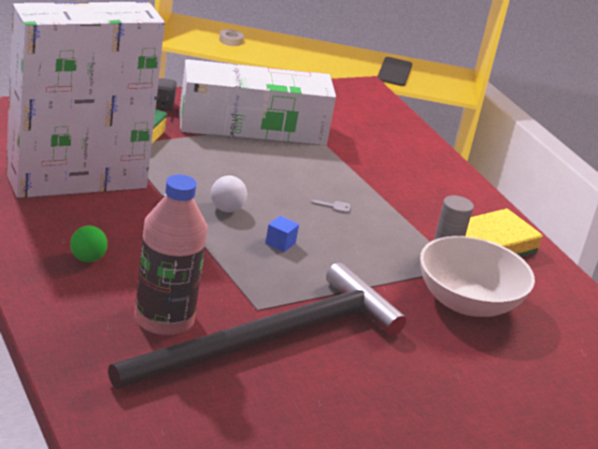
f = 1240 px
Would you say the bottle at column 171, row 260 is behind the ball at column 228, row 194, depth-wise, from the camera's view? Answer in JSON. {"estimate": false}
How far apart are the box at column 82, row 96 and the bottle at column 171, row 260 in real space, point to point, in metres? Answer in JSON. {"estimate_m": 0.29}
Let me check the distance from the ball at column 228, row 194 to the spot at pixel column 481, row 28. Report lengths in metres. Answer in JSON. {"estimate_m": 3.00}
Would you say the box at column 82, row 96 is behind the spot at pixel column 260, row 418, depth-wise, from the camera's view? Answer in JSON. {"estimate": true}
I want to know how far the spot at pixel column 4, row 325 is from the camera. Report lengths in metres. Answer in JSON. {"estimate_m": 1.27}
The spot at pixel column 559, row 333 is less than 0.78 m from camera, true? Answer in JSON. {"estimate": false}
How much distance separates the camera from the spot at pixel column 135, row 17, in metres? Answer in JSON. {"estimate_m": 1.42}
